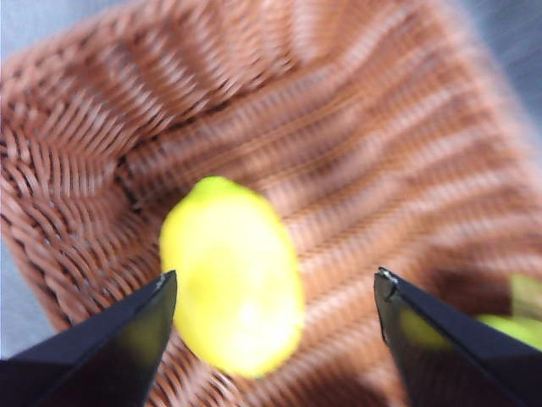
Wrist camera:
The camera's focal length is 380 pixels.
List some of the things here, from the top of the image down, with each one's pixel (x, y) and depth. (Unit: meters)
1. brown wicker basket: [378, 132]; 0.215 m
2. yellow lemon: [240, 308]; 0.147 m

